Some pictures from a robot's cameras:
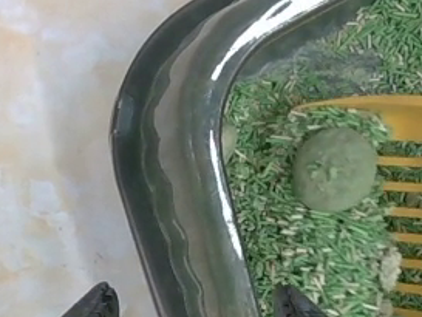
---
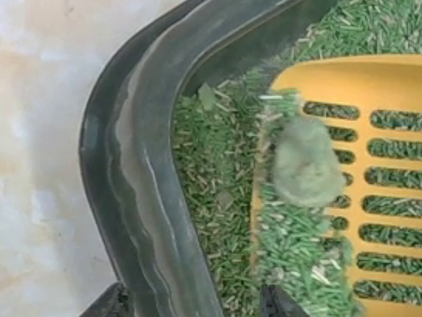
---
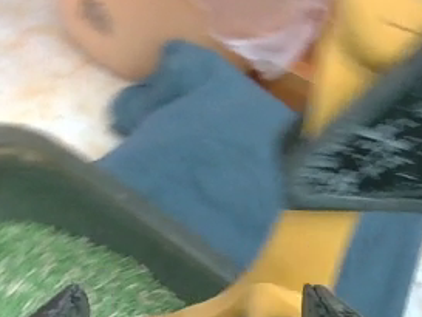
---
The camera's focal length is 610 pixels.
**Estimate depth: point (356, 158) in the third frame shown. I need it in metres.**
0.139 metres

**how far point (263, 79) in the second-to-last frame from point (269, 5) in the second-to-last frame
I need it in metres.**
0.111 metres

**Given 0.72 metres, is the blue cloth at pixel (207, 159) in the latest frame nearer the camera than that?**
yes

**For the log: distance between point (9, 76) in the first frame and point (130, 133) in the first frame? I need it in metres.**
0.095 metres

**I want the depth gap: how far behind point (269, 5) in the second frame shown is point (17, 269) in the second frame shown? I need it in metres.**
0.088 metres

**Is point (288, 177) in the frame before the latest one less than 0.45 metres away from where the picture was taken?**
yes

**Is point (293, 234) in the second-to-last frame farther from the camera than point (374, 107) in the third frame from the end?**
no

